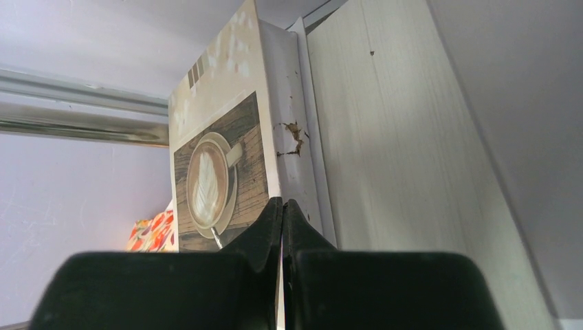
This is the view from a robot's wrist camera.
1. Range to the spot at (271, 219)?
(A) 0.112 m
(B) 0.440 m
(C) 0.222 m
A
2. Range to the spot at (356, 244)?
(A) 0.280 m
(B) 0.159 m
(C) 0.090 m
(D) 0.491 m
B
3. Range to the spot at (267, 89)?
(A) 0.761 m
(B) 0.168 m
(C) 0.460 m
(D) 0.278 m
B
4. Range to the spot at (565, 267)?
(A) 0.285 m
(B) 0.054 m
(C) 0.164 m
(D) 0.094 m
D
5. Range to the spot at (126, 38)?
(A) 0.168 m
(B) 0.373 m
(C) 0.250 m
B
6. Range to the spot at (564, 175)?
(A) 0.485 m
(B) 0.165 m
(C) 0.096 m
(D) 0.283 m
C
